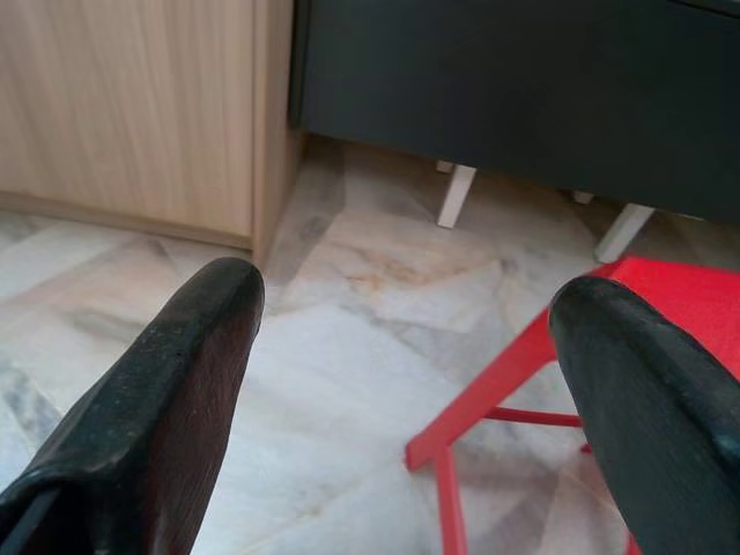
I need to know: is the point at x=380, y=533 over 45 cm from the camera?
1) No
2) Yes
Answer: 2)
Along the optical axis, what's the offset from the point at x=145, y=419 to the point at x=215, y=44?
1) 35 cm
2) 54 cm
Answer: 2)
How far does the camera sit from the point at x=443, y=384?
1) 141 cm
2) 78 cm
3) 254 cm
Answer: 2)
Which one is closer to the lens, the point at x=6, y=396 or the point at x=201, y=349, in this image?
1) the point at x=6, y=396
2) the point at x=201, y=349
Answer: 2)
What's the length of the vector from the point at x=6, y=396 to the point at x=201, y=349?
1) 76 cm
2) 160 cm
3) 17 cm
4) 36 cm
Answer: 1)
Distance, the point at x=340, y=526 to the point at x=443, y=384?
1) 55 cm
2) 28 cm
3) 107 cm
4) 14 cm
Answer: 2)
